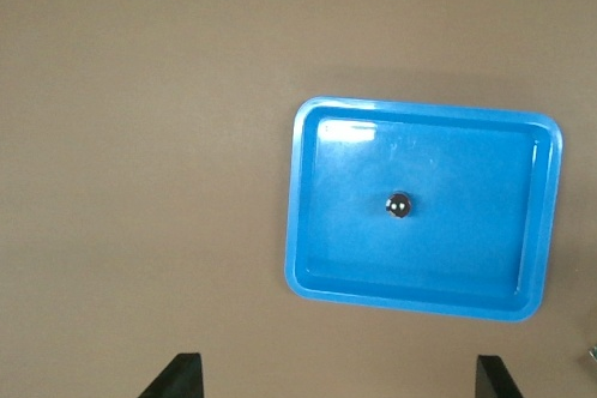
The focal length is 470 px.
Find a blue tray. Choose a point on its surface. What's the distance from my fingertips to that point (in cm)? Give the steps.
Where the fingertips would meet: at (339, 381), depth ≈ 16.4 cm
Blue tray: at (339, 278), depth ≈ 63.7 cm
Ahead = object depth - fingertip depth = 63.7 - 16.4 = 47.3 cm
Right of the fingertips ≈ -2.8 cm
Down from the fingertips ≈ 3.8 cm
Straight-line distance = √(ahead² + right² + down²) = √(47.3² + (-2.8)² + 3.8²) = 47.5 cm
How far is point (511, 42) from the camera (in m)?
0.58
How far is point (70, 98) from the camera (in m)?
0.64
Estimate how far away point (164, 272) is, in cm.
65.9
